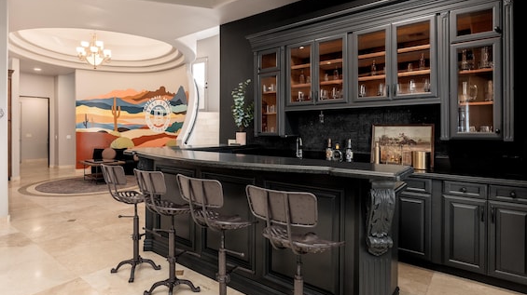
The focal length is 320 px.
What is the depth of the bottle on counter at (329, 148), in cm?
409.0
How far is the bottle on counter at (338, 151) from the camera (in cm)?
403.9
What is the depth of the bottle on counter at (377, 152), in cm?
376.6
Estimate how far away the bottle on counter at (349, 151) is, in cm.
390.0
